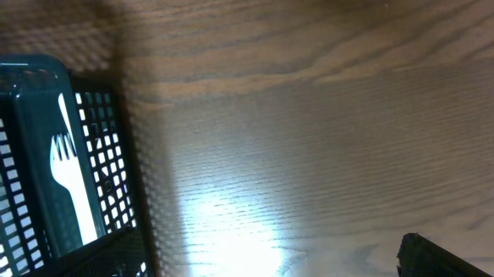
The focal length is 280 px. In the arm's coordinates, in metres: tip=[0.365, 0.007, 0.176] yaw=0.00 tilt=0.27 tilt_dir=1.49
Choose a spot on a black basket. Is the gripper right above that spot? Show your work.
Black basket: at (42, 232)
Going straight down, the gripper lands at: (265, 155)
Offset right in the picture ≈ -0.228 m
Offset up in the picture ≈ -0.081 m
Picture right, in the arm's axes = (cos(yaw), sin(yaw)) = (cos(0.00), sin(0.00)) = (1.000, 0.000)
Picture up, in the arm's axes = (-sin(yaw), cos(yaw)) = (0.000, 1.000)
Move = offset right × picture right + offset up × picture up = -0.228 × (1.000, 0.000) + (-0.081) × (0.000, 1.000) = (-0.228, -0.081) m
New position = tip + move = (0.365, 0.007) + (-0.228, -0.081) = (0.137, -0.074) m
Distance to move = √((-0.228)² + (-0.081)²) = 0.242 m
Lined up (within 0.02 m)? 0.242 ≥ 0.02, so no
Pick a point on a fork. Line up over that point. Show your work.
Fork: at (63, 159)
Going straight down, the gripper lands at: (265, 155)
Offset right in the picture ≈ -0.198 m
Offset up in the picture ≈ -0.003 m
Picture right, in the arm's axes = (cos(yaw), sin(yaw)) = (cos(0.00), sin(0.00)) = (1.000, 0.000)
Picture up, in the arm's axes = (-sin(yaw), cos(yaw)) = (0.000, 1.000)
Move = offset right × picture right + offset up × picture up = -0.198 × (1.000, 0.000) + (-0.003) × (0.000, 1.000) = (-0.198, -0.003) m
New position = tip + move = (0.365, 0.007) + (-0.198, -0.003) = (0.167, 0.004) m
Distance to move = √((-0.198)² + (-0.003)²) = 0.198 m
Lined up already (within 0.02 m)? 0.198 ≥ 0.02, so no
